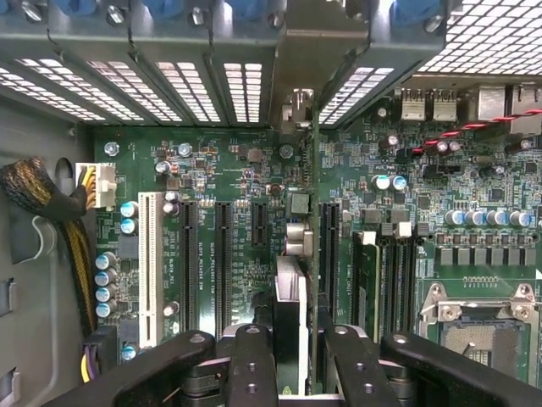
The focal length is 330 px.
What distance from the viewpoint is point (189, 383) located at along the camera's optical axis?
94 millimetres

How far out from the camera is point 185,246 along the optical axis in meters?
0.191

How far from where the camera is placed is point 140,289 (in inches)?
7.10

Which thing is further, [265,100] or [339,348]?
[265,100]

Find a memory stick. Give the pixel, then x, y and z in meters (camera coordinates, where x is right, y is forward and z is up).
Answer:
(367, 280), at (0.052, 0.179, -0.039)

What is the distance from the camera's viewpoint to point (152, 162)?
0.191 metres

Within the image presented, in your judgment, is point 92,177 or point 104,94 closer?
point 104,94

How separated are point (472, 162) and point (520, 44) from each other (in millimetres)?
84

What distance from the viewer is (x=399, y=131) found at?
196mm

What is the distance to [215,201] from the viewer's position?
0.193 m

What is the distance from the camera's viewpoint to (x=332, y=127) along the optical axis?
0.192 meters

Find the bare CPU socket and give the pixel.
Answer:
(483, 327)

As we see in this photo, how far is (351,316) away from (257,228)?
0.254 feet

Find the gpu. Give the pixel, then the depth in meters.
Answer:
(290, 304), 0.119 meters

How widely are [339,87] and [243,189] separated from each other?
0.092 metres

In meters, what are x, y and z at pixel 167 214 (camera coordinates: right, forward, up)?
(-0.058, 0.189, -0.004)

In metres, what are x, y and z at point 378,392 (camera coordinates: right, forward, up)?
(0.025, 0.075, -0.042)

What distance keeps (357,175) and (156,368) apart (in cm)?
15.1

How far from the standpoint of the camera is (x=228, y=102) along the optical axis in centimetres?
14.2

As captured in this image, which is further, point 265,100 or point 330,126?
point 330,126
